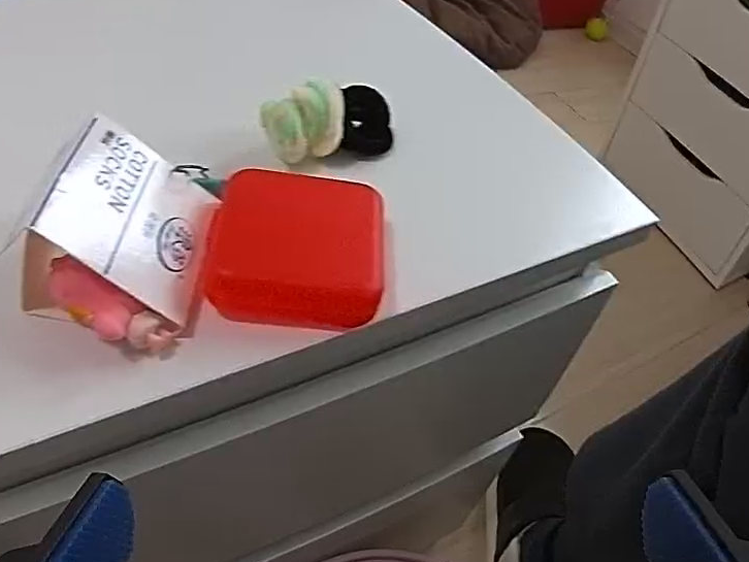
Q: What gripper opening do I need for the red case near (292, 255)?
(a) 4 centimetres
(b) 6 centimetres
(c) 16 centimetres
(d) 10 centimetres
A: b
